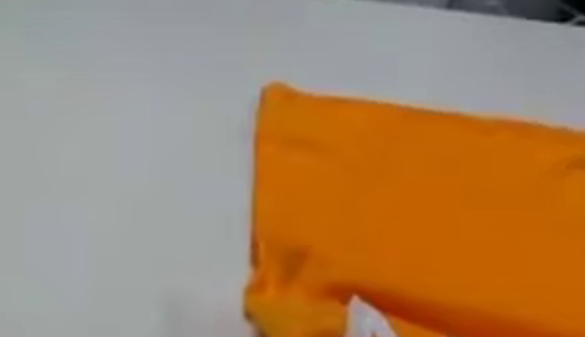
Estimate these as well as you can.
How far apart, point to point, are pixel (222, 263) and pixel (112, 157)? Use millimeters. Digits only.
116

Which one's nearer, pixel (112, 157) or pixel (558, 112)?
pixel (112, 157)

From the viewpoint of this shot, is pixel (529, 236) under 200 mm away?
no

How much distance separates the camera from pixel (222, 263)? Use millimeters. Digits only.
334

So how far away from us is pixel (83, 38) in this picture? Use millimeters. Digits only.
539

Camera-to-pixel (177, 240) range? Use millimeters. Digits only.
344

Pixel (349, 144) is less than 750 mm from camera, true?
yes

